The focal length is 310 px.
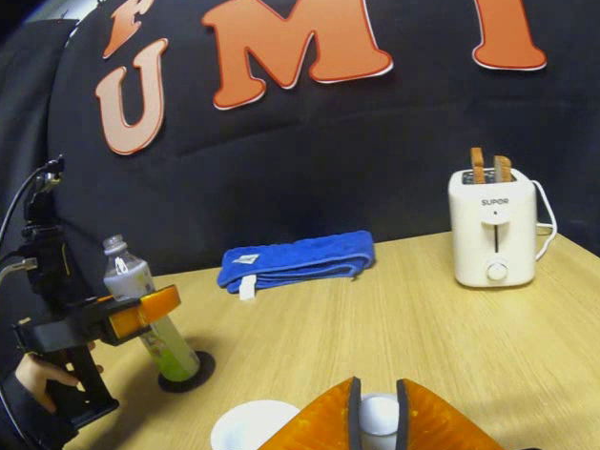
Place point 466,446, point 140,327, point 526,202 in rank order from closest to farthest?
point 466,446 → point 140,327 → point 526,202

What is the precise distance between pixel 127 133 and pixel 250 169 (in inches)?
14.88

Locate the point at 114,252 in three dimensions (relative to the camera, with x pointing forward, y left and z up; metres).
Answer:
(0.296, 0.211, -0.028)

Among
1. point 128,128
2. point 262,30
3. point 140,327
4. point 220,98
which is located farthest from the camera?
point 128,128

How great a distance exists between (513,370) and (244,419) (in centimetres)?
25.0

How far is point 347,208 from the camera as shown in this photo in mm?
641

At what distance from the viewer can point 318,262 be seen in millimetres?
570

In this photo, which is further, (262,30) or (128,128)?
(128,128)

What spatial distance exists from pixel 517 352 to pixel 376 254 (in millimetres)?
399

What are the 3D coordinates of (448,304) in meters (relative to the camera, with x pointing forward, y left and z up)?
(0.361, -0.196, -0.122)

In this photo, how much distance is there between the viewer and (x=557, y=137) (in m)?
0.431

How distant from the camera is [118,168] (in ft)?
2.361

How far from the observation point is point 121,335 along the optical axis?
238 mm

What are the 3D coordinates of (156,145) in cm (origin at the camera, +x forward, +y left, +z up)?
(67.6, 36.4, 22.3)

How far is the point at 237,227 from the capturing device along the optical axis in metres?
0.724

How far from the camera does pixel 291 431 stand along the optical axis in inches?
3.52

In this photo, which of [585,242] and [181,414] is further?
[585,242]

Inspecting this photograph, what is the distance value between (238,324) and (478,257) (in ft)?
1.248

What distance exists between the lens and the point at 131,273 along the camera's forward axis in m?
0.296

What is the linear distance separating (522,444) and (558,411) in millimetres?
49

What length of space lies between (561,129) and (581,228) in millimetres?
257

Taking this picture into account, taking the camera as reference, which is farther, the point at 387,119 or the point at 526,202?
the point at 387,119

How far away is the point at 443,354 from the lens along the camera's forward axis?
270mm
